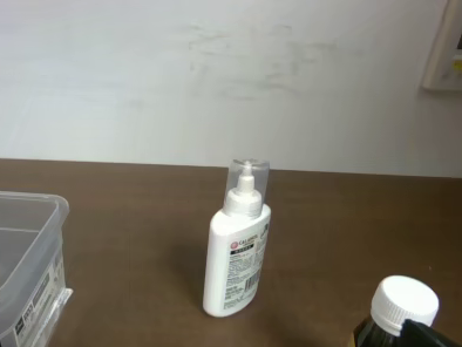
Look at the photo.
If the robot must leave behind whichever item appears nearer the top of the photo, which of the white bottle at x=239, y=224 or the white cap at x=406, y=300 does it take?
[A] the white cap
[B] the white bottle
[A]
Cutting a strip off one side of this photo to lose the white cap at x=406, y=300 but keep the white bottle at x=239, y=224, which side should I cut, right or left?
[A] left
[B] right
[B]
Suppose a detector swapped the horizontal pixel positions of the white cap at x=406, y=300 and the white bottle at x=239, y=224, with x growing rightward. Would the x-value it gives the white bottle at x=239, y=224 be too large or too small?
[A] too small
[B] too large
[B]
